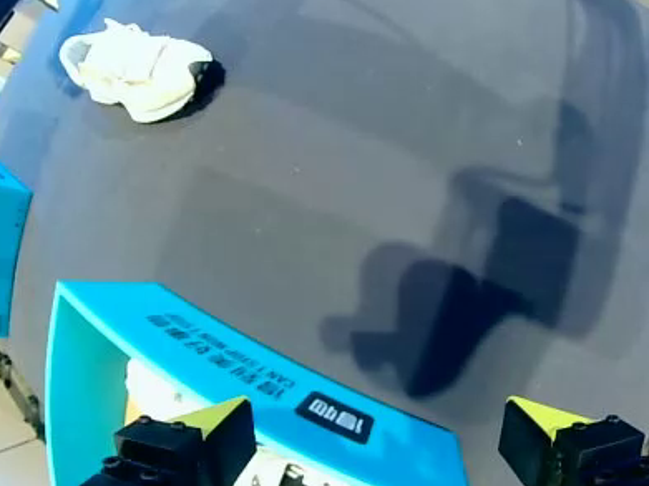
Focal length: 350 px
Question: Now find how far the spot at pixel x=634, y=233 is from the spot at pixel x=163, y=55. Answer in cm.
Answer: 55.2 cm

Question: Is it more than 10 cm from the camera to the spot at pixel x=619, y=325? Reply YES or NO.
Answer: YES

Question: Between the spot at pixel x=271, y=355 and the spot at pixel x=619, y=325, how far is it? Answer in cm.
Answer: 34.9 cm

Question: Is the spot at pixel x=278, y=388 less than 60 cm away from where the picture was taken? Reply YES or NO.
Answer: YES

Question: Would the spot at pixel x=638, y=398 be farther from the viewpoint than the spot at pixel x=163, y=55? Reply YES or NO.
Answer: NO

